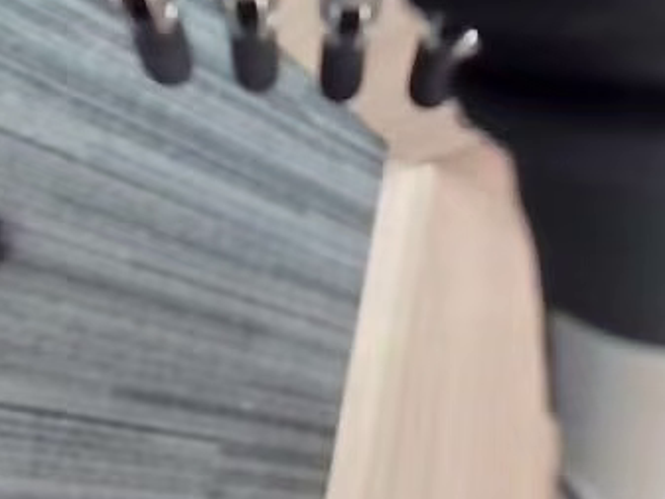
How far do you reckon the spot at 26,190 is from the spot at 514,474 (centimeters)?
52.2

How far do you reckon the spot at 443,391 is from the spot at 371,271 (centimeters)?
13.3

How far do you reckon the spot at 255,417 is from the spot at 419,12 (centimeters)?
49.9

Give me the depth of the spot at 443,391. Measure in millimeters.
575

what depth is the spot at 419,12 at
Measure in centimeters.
6.0

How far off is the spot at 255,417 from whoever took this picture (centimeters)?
52.4

